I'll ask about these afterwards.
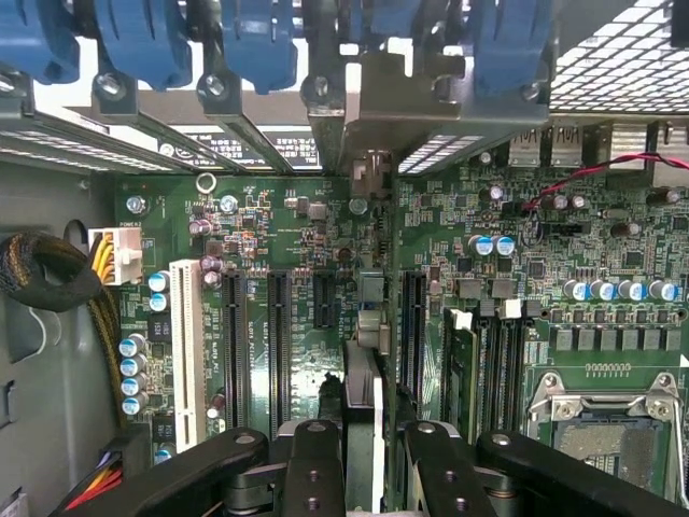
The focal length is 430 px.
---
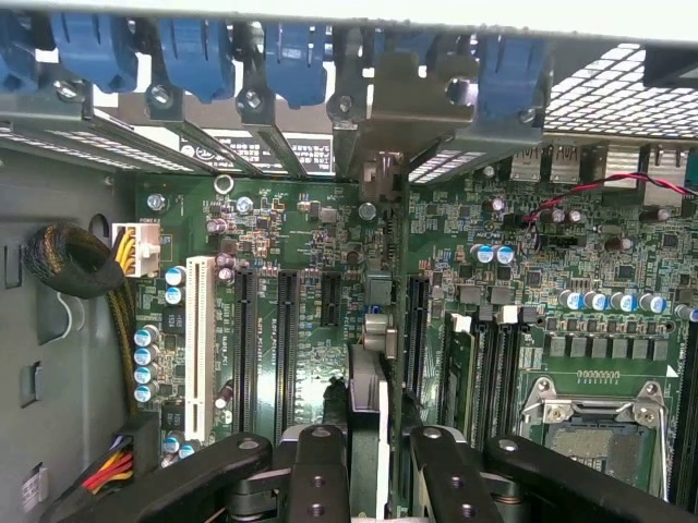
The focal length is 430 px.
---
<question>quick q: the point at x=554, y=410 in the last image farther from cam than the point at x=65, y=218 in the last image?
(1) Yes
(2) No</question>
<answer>1</answer>
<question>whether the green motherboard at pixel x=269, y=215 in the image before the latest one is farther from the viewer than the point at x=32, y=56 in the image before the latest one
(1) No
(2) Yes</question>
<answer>2</answer>
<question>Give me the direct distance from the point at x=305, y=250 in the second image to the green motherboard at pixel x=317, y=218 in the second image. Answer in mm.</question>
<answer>16 mm</answer>
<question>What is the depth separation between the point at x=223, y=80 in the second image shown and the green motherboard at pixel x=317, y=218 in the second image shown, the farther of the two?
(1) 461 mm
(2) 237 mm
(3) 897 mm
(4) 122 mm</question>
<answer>4</answer>
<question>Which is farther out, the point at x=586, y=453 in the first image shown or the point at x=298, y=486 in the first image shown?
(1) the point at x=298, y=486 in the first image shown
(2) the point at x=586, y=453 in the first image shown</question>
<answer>2</answer>
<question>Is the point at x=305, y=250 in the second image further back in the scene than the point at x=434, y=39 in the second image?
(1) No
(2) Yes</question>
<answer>2</answer>
